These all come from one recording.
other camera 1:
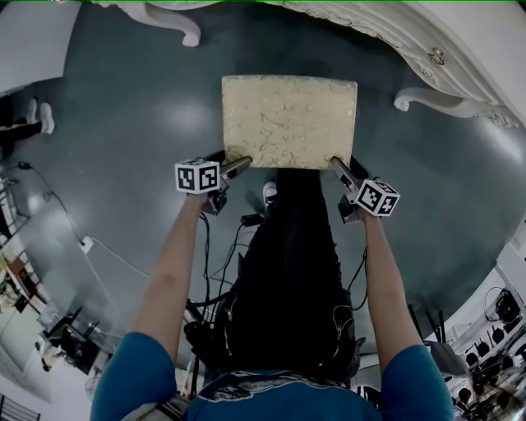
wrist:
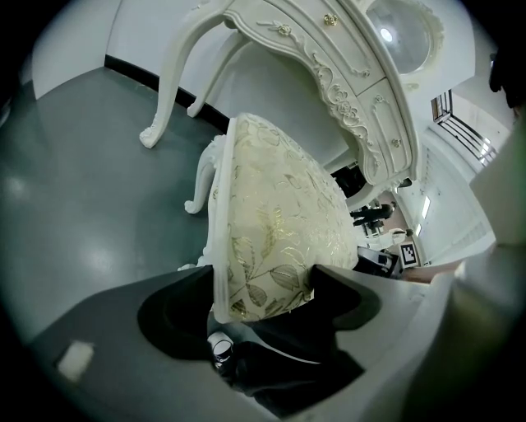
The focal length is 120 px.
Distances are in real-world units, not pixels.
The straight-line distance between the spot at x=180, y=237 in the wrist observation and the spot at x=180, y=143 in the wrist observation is 46.2 cm.
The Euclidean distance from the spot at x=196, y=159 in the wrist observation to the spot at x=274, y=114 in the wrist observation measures 51.1 cm.
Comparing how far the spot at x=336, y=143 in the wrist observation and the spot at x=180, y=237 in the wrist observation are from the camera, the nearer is the spot at x=180, y=237 in the wrist observation.
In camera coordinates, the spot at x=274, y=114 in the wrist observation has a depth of 63.0 cm.
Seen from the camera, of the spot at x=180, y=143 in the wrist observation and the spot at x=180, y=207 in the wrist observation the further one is the spot at x=180, y=143 in the wrist observation.
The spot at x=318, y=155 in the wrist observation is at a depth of 81.3 cm.
